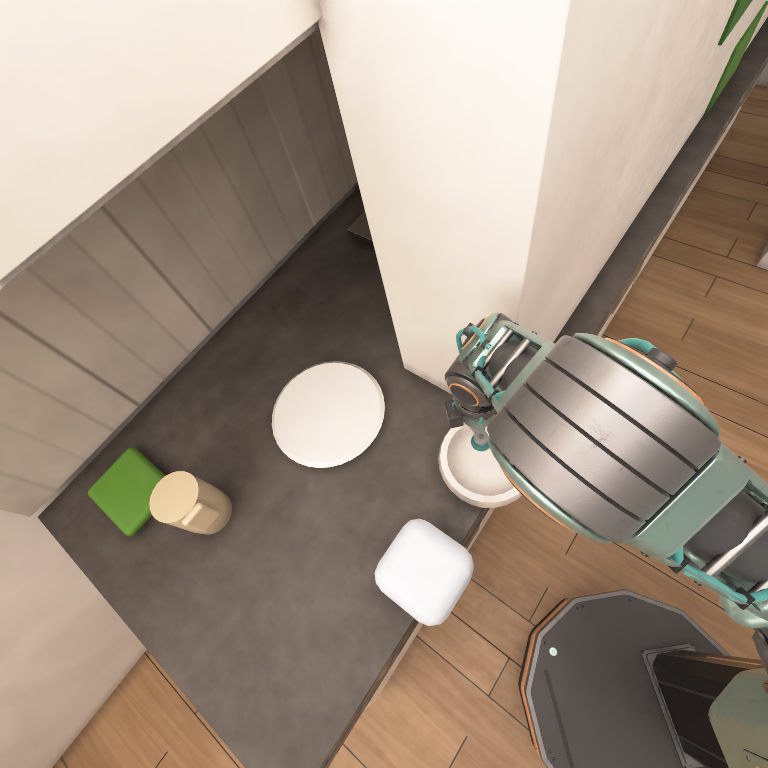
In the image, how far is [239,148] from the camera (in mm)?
932

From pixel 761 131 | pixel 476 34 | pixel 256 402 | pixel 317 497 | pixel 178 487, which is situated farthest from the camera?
pixel 761 131

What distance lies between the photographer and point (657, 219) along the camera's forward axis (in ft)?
3.50

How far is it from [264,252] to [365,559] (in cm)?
76.7

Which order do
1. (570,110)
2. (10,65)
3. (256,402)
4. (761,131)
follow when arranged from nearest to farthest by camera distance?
(10,65), (570,110), (256,402), (761,131)

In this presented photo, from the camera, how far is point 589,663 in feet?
3.98

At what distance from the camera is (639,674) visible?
1183 millimetres

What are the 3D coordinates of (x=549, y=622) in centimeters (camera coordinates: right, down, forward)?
(47.1, 67.9, 127.2)

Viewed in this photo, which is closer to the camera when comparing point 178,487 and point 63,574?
point 178,487

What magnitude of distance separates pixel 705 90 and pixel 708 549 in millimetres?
1172

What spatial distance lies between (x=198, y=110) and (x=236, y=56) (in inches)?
2.17

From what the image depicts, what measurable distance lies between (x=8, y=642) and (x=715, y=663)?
5.372 feet

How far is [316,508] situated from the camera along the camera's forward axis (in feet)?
2.87

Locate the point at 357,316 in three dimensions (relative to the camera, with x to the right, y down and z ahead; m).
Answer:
(-0.064, -0.163, 1.078)

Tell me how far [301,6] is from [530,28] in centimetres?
20.6

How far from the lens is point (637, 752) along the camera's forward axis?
3.651 ft

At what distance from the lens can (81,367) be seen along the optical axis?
2.890 ft

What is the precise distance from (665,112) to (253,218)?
83.3cm

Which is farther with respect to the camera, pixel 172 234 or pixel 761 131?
pixel 761 131

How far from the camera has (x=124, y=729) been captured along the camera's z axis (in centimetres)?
154.5

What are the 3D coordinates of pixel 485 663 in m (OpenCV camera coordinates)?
(0.332, 0.915, 1.463)

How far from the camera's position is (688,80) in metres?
0.78

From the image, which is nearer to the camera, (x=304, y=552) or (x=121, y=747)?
(x=304, y=552)
